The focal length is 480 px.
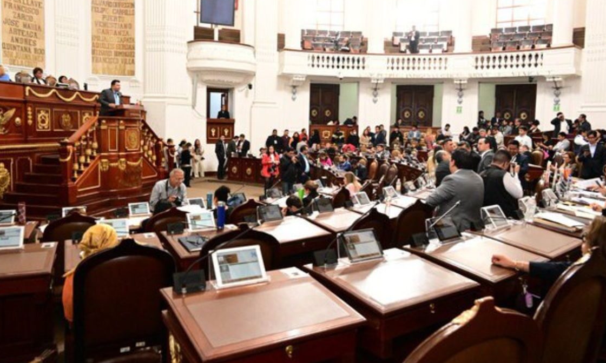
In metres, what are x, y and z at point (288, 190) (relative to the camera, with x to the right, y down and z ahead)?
(-0.26, 0.17, 8.75)

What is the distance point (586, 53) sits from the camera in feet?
50.2

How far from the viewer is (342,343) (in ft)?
6.46

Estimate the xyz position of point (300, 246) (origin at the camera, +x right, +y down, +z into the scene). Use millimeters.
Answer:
(-18, 486, 3607)

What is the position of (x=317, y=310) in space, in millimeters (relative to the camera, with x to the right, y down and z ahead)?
(64, 557, 2072)

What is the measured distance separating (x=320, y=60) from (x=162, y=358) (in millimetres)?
15768

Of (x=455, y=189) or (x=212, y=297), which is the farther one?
(x=455, y=189)

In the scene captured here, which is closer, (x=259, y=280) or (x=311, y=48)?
(x=259, y=280)

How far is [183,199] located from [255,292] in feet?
13.7

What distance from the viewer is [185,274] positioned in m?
2.26

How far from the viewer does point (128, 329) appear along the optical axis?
2.73 meters

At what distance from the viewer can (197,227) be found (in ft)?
13.0

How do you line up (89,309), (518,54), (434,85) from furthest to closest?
(434,85), (518,54), (89,309)

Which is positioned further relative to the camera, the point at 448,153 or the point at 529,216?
the point at 448,153

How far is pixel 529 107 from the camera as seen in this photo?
17.7 m

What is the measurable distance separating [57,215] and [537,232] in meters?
4.43

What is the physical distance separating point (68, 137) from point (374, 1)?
43.5 feet

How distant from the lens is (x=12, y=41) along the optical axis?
34.5 ft

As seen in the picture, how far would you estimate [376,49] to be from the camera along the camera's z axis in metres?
18.4

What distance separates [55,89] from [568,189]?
27.8 feet

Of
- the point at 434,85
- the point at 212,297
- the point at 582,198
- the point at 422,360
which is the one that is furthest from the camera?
the point at 434,85

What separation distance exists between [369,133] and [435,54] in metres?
3.91

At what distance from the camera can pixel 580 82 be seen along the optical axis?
15.6 meters
